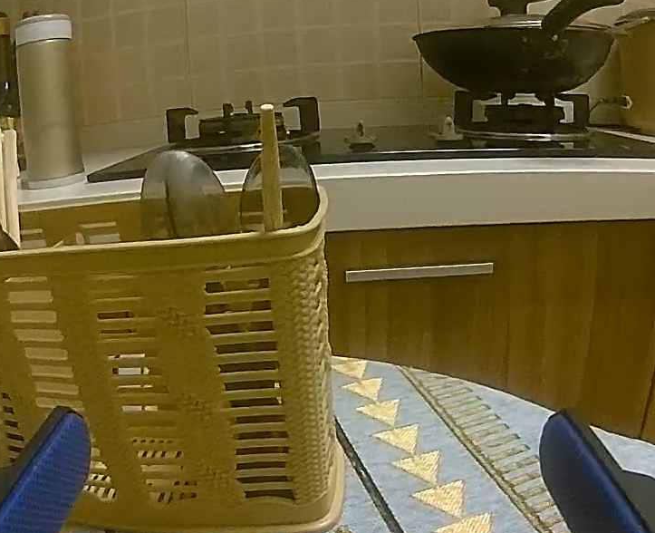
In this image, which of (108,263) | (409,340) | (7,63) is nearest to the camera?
(108,263)

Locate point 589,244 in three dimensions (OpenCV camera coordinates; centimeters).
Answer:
(26.6, -2.3, 52.4)

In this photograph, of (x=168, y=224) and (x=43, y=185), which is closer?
(x=168, y=224)

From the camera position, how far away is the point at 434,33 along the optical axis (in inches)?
28.49

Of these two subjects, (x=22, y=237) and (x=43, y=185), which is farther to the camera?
(x=43, y=185)

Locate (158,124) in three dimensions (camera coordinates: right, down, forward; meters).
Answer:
(-0.336, -0.282, 1.051)

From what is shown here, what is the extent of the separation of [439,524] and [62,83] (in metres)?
0.587

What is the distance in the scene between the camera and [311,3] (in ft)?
3.224

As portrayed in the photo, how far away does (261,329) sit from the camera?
0.656 feet

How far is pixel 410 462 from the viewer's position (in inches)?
10.97

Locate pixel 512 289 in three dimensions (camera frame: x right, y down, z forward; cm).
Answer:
(18.6, 2.3, 53.9)

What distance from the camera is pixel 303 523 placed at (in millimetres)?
237

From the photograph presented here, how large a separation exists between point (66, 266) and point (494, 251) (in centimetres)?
42.2

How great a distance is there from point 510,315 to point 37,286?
46.6 centimetres

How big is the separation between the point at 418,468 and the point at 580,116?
700mm

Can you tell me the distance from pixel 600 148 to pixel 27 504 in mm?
660

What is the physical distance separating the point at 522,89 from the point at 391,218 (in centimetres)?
37.5

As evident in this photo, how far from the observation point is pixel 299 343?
0.668 feet

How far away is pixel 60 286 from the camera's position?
19.4cm

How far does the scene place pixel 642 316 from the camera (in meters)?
0.558

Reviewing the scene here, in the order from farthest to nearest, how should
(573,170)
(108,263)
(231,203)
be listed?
1. (573,170)
2. (231,203)
3. (108,263)

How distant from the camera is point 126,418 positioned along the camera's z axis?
21.5cm

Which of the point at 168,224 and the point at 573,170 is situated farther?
the point at 573,170
